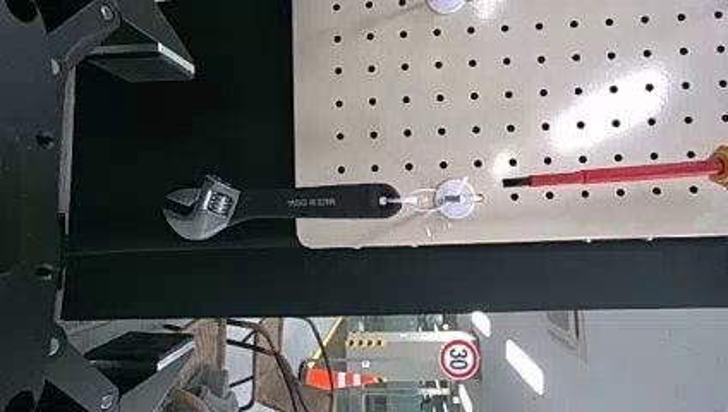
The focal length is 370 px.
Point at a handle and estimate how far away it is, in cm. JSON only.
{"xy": [347, 201], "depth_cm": 22.6}
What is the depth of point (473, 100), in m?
0.32
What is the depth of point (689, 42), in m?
0.31
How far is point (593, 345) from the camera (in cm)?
230.7
